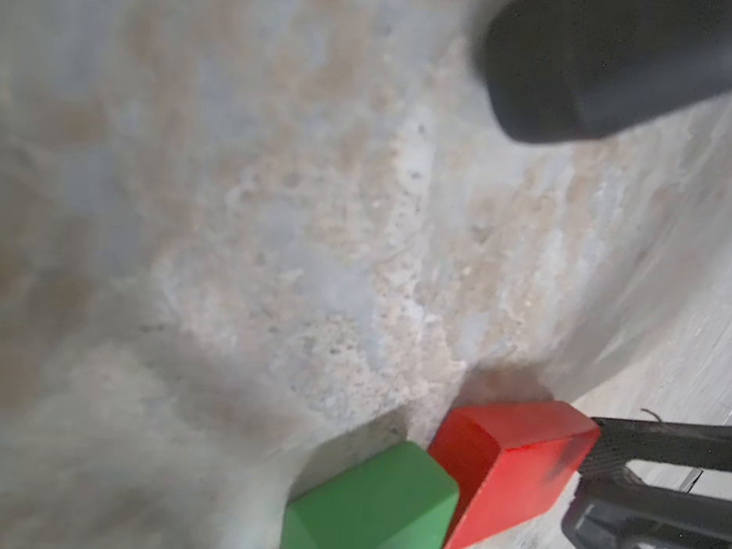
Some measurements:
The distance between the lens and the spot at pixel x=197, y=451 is 0.067 m.
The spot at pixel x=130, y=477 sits 0.061 m from the camera.
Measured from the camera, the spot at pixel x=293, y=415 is 0.077 m away.
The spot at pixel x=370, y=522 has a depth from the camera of 0.085 m.
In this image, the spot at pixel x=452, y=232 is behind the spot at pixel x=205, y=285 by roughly 0.025 m.
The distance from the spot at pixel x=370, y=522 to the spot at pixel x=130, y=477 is 0.041 m.
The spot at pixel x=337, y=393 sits 0.082 m from the camera.
